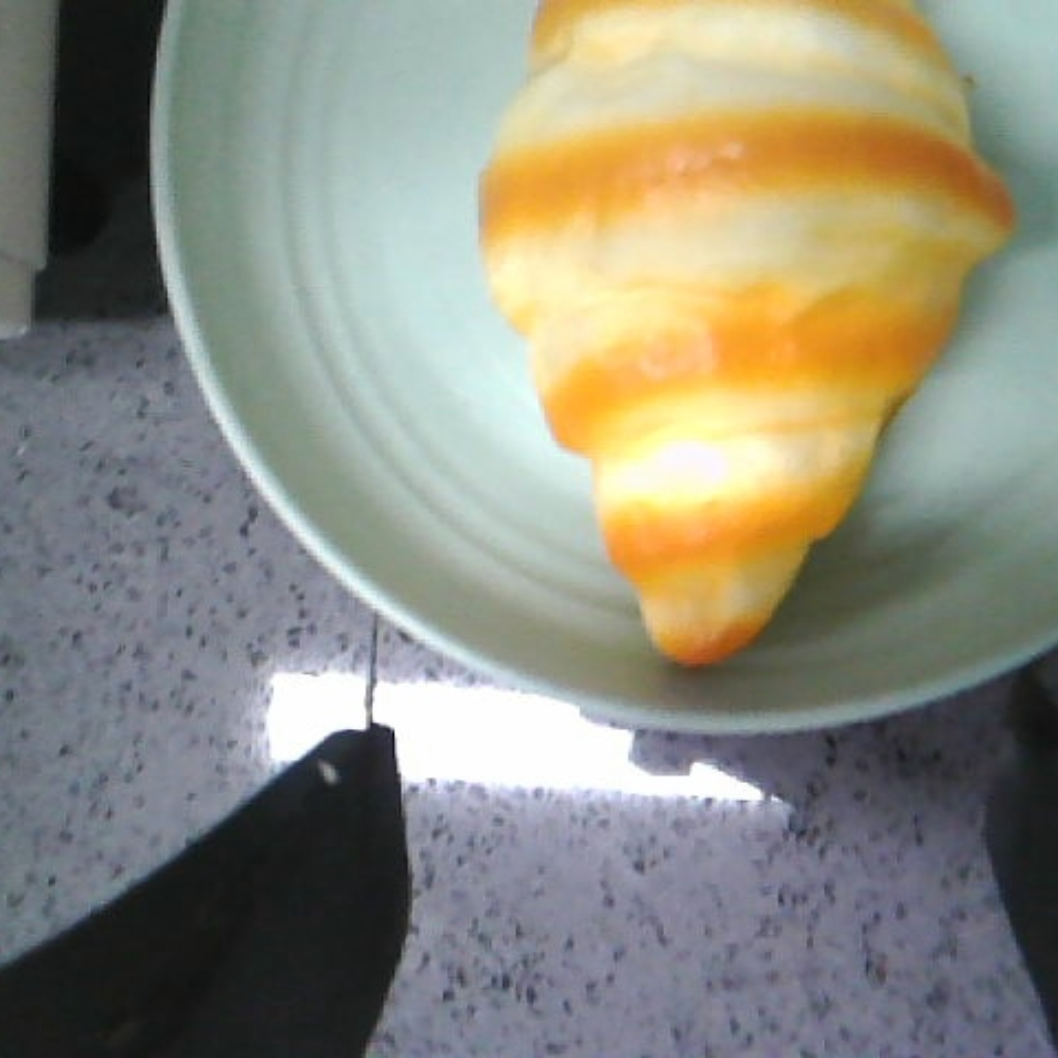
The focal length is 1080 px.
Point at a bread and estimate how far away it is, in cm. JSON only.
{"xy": [743, 208], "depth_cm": 14.7}
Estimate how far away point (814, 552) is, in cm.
19.1
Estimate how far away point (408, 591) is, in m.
0.18
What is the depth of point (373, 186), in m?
0.21
